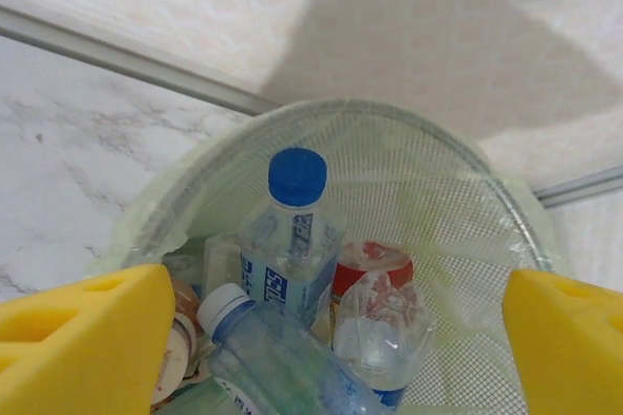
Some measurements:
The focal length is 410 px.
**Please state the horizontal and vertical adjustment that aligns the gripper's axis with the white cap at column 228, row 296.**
6.8 cm left, 12.4 cm down

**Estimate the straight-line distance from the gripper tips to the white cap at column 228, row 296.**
17.9 cm

